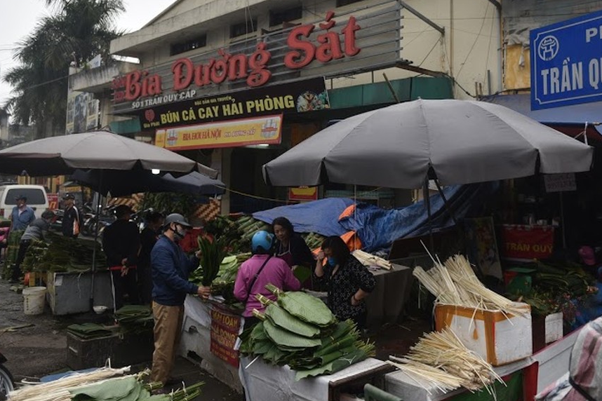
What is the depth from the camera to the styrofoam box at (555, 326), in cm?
467.2
